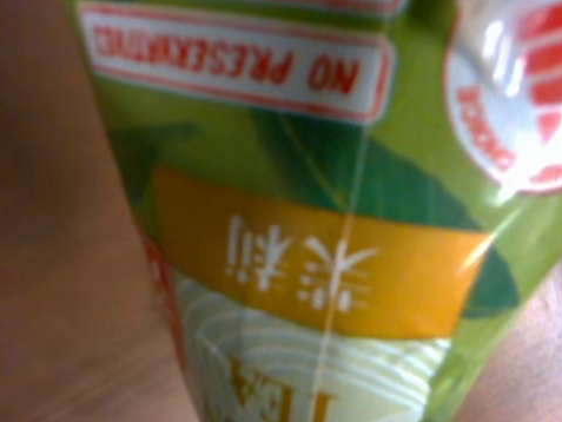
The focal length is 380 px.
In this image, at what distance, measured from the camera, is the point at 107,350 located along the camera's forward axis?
0.251m

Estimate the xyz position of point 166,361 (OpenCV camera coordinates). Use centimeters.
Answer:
(-7.1, 9.5, 24.9)

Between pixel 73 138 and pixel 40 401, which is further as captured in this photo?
pixel 40 401

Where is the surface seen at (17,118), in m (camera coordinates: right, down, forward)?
(-0.148, -0.052, 0.232)

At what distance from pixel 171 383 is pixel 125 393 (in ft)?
0.630

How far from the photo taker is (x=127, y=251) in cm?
24.2

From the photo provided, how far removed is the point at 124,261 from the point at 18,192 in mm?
71

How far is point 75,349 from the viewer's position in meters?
0.251

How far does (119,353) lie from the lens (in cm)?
25.1

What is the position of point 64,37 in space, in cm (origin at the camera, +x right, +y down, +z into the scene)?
(-12.0, -9.7, 22.5)

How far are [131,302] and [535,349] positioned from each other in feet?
0.897

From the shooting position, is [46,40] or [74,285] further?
[74,285]

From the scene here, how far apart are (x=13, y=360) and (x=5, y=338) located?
0.57 inches

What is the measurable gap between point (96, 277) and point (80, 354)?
0.168 ft

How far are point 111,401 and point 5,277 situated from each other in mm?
215

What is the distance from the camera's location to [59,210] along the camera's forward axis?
0.784ft

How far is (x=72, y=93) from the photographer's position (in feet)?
0.752

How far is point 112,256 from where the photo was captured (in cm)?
24.3

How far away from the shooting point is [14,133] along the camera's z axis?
0.765ft

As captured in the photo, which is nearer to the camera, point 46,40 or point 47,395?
point 46,40

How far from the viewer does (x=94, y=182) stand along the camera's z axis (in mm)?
237
